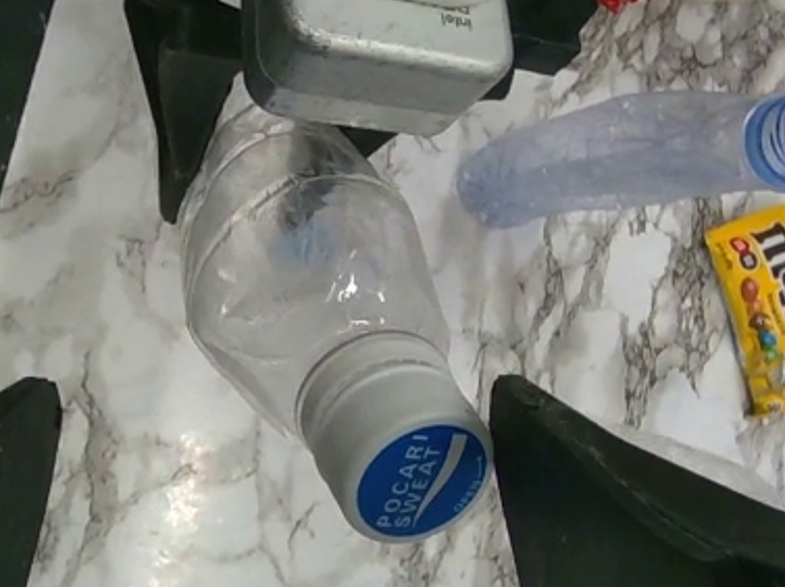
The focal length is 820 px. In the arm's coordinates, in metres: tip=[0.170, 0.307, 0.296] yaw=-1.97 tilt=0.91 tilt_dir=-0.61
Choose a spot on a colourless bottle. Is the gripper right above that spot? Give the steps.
Colourless bottle: pixel (298, 277)
Spot straight below the gripper: (238, 381)
Error right in the image ≈ 0.011 m
Error up in the image ≈ 0.022 m
Image right, in the arm's axes = (cos(yaw), sin(yaw)) = (cos(-1.97), sin(-1.97)) = (-0.389, -0.921)
Image up, in the arm's axes = (-sin(yaw), cos(yaw)) = (0.921, -0.389)
Move = error right · image right + error up · image up = 0.011 · (-0.389, -0.921) + 0.022 · (0.921, -0.389) = (0.016, -0.019) m
Goal = tip + move = (0.170, 0.307) + (0.016, -0.019) = (0.186, 0.288) m
Length of the move = √(0.016² + (-0.019)²) = 0.025 m
Lined up (within 0.02 m)? 0.025 ≥ 0.02, so no
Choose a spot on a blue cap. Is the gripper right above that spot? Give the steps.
Blue cap: pixel (407, 473)
Spot straight below the gripper: (238, 381)
Error right in the image ≈ 0.020 m
Error up in the image ≈ -0.012 m
Image right, in the arm's axes = (cos(yaw), sin(yaw)) = (cos(-1.97), sin(-1.97)) = (-0.389, -0.921)
Image up, in the arm's axes = (-sin(yaw), cos(yaw)) = (0.921, -0.389)
Move = error right · image right + error up · image up = 0.020 · (-0.389, -0.921) + (-0.012) · (0.921, -0.389) = (-0.019, -0.014) m
Goal = tip + move = (0.170, 0.307) + (-0.019, -0.014) = (0.151, 0.293) m
Length of the move = √((-0.019)² + (-0.014)²) = 0.024 m
Lined up (within 0.02 m)? 0.024 ≥ 0.02, so no
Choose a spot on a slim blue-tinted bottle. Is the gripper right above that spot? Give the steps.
Slim blue-tinted bottle: pixel (631, 157)
Spot straight below the gripper: (238, 381)
Error right in the image ≈ 0.180 m
Error up in the image ≈ 0.073 m
Image right, in the arm's axes = (cos(yaw), sin(yaw)) = (cos(-1.97), sin(-1.97)) = (-0.389, -0.921)
Image up, in the arm's axes = (-sin(yaw), cos(yaw)) = (0.921, -0.389)
Move = error right · image right + error up · image up = 0.180 · (-0.389, -0.921) + 0.073 · (0.921, -0.389) = (-0.003, -0.194) m
Goal = tip + move = (0.170, 0.307) + (-0.003, -0.194) = (0.167, 0.113) m
Length of the move = √((-0.003)² + (-0.194)²) = 0.194 m
Lined up (within 0.02 m)? 0.194 ≥ 0.02, so no
